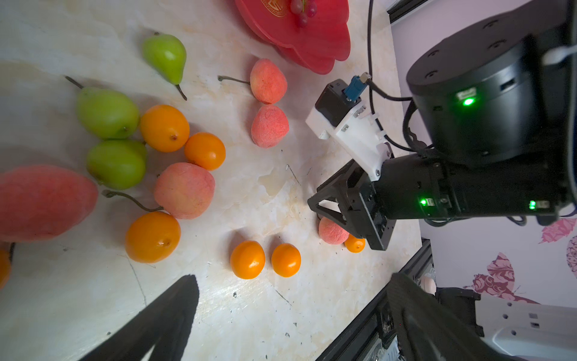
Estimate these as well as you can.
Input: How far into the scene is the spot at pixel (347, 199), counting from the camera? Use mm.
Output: Close to 183 mm.
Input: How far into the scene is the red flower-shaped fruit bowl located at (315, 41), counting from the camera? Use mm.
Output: Close to 315 mm.
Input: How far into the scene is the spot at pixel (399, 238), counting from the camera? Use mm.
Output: Close to 499 mm.
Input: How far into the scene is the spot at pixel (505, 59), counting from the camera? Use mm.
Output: Close to 95 mm.
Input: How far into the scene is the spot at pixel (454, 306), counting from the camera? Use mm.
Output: Close to 355 mm.
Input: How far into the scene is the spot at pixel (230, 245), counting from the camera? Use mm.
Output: Close to 199 mm.
